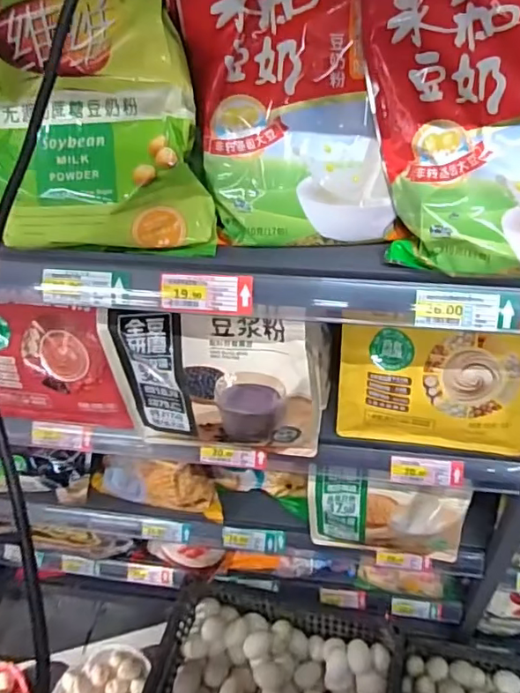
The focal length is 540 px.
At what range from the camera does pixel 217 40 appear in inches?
17.26

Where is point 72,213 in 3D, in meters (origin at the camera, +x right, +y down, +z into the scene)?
(-0.173, -0.128, 0.507)

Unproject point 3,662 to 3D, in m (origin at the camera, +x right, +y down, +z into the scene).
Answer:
(-0.608, 0.735, 1.530)

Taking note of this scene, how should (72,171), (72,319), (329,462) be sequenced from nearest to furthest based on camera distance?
(72,171) < (72,319) < (329,462)

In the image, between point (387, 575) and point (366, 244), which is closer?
point (366, 244)

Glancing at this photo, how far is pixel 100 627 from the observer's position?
1589mm

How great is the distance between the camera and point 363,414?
719mm

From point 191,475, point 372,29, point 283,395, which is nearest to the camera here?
point 372,29

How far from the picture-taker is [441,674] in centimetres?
126.6

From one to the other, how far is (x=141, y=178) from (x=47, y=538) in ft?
3.218

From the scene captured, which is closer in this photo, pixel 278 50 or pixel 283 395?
pixel 278 50

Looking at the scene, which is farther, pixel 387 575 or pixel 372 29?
pixel 387 575

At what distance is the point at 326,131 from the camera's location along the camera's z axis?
477 millimetres

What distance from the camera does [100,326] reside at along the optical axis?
0.648 m

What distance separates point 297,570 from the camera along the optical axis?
121.9cm

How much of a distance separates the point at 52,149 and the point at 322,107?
0.837 ft

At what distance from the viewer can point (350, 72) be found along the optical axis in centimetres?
45.0

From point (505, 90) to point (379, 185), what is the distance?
0.457ft

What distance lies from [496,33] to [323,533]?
79.6cm

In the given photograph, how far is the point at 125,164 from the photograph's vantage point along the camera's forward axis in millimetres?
497

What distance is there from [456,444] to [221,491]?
484mm

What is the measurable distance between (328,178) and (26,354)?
497 millimetres

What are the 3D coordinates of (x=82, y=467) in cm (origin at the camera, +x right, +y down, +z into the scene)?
(-32.5, 21.1, 110.1)
